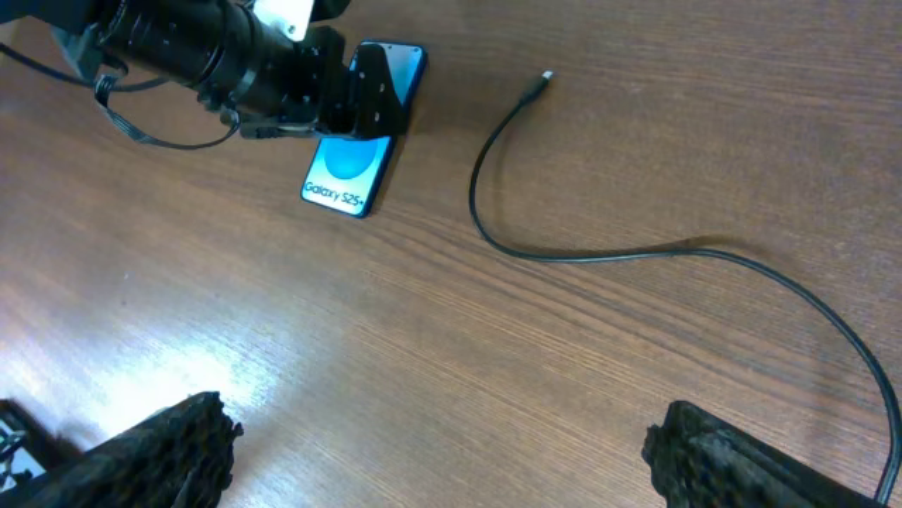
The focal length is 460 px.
how far left-right is the phone relative to the hand
a) 87 millimetres to the right
b) 87 millimetres to the left
b
Determine if the end effector, advanced 200 millimetres along its pointing direction, would still be short of the phone.
a) No
b) Yes
b
